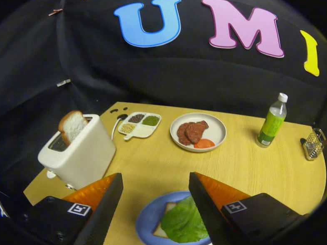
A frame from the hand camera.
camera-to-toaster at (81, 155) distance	28 centimeters
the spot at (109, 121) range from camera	63 centimeters
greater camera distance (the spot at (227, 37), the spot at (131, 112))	The spot at (131, 112)
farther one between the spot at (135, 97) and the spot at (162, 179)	The spot at (135, 97)
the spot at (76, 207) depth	6 centimeters
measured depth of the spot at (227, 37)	41 centimeters
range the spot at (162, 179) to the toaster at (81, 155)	22 centimeters
